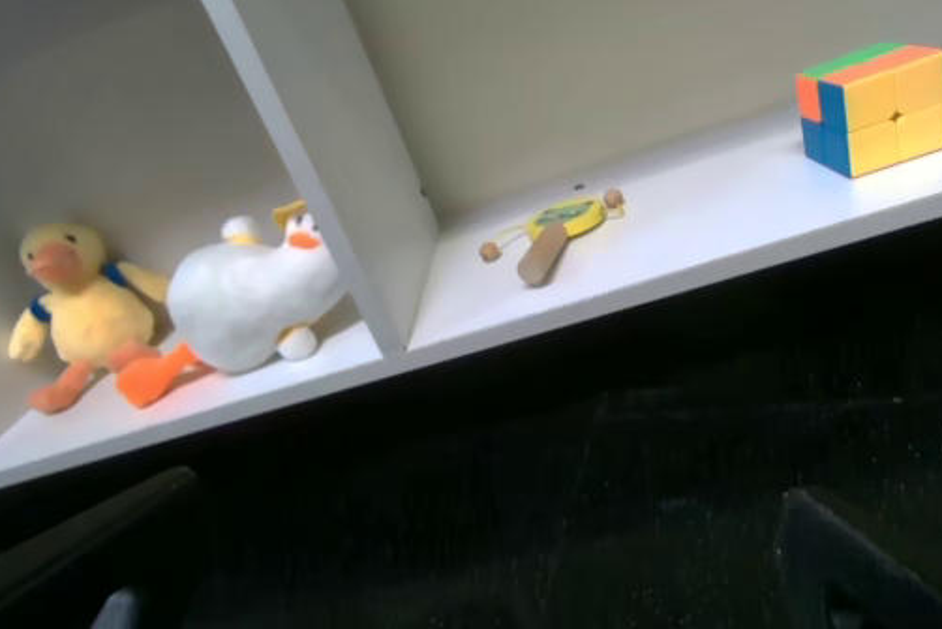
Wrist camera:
How far ahead, along the approach direction, is the small two-by-two puzzle cube at (875, 92) from the gripper fingers? [centimeters]

24.3 centimetres.

How far to the left or right of where the gripper is pointing is the small two-by-two puzzle cube at (875, 92)? [centimeters]

18.0 centimetres right.

State the up/down offset of the small two-by-two puzzle cube at (875, 92) from the gripper's pointing line in the gripper's own frame. [centimeters]

2.0 centimetres up.

